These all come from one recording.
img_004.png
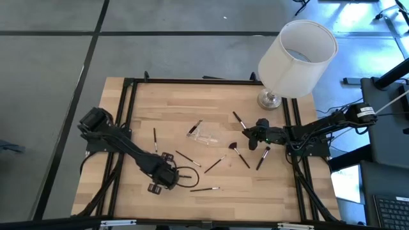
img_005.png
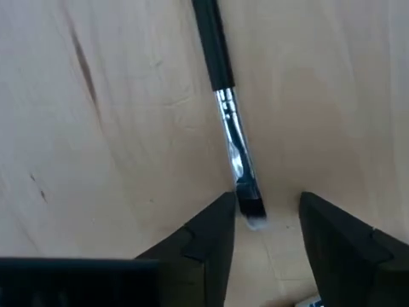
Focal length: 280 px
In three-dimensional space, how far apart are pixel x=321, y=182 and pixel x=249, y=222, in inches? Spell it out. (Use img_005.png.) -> One inch.
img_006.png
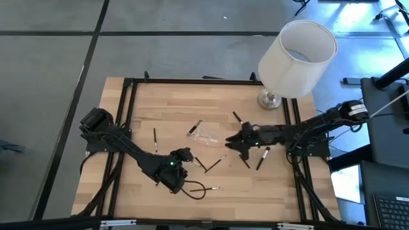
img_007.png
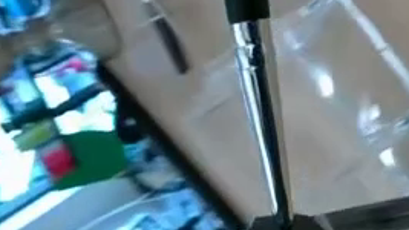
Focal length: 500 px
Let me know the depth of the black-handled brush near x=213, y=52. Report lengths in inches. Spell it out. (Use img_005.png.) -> Three inches.
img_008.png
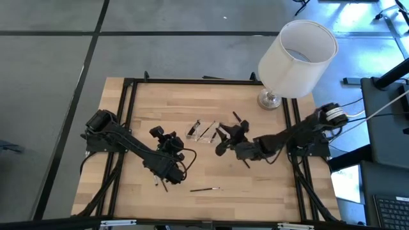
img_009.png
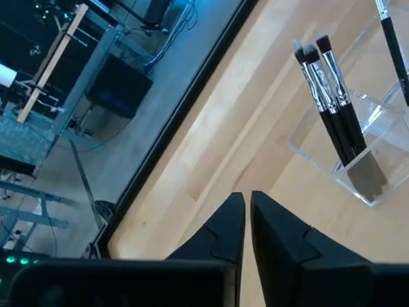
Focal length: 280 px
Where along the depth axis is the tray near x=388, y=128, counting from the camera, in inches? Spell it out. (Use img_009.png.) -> Nine inches.
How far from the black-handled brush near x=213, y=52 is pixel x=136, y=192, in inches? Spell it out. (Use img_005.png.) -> Two inches.
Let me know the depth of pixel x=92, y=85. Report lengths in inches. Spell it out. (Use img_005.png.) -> Four inches.
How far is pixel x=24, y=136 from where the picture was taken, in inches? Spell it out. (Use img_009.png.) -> One hundred forty-two inches.
